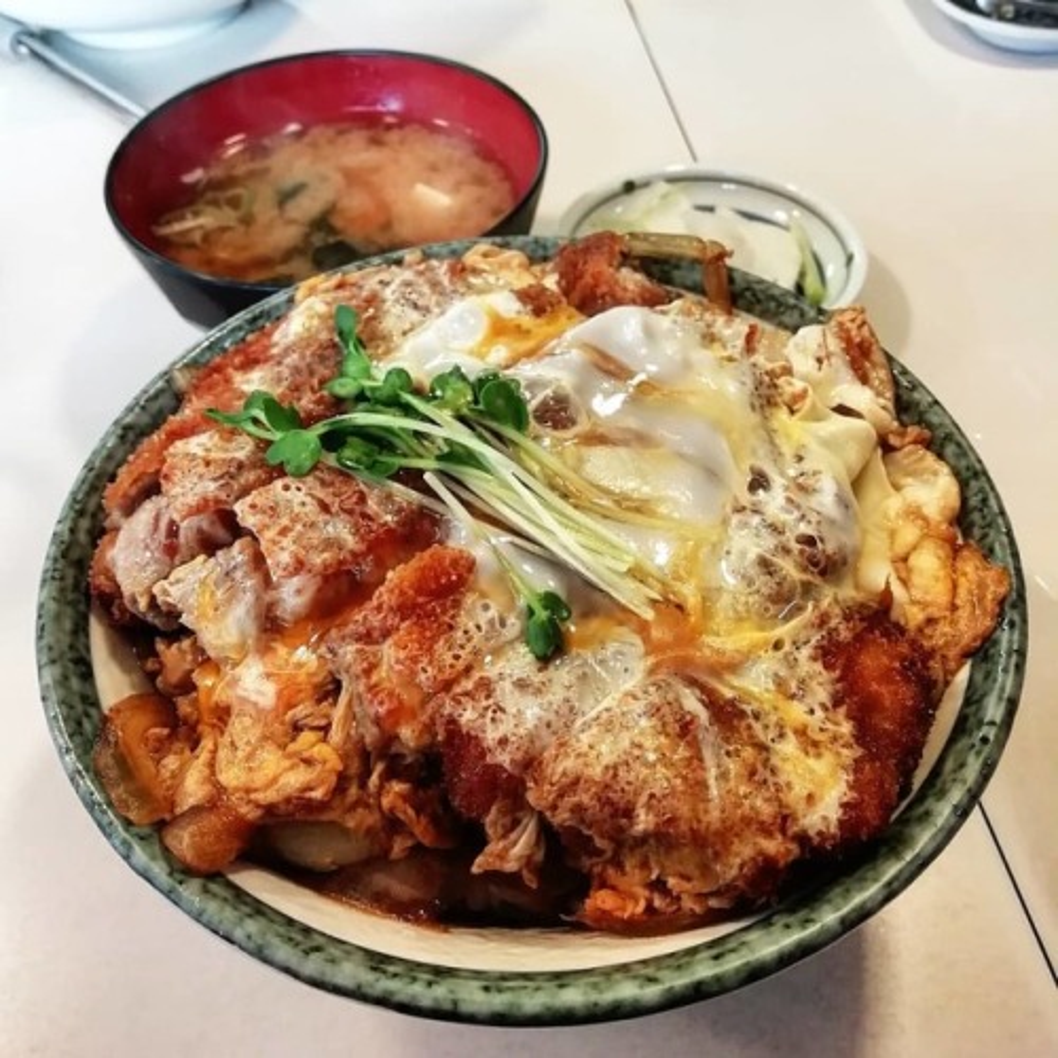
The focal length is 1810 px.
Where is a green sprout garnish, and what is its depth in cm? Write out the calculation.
Location: (462, 475)
Edge pixels: (250, 394), (678, 593)
Apparent span = √((678 - 250)² + (593 - 394)²) = 472 px
Actual span ≈ 9.1 cm
Depth = focal length · actual span / apparent span = 1810 · 9.1 / 472 = 34.9 cm
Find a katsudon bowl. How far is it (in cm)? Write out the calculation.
Location: (521, 957)
Edge pixels: (56, 745), (978, 796)
Apparent span = √((978 - 56)² + (796 - 745)²) = 923 px
Actual span ≈ 16.2 cm
Depth = focal length · actual span / apparent span = 1810 · 16.2 / 923 = 31.8 cm
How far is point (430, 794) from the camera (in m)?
0.331
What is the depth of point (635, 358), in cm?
36.4
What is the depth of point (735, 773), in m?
0.316
